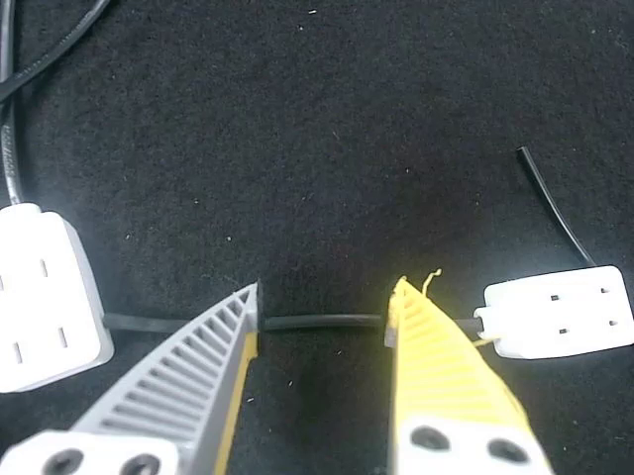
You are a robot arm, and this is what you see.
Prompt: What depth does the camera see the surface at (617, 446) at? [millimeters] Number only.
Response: 173

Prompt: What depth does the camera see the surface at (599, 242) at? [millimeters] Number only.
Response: 199

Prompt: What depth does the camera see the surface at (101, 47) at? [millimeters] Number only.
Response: 192

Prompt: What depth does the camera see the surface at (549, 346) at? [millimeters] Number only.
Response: 160

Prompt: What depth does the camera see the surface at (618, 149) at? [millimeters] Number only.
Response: 218

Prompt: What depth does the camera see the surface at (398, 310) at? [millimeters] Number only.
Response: 127

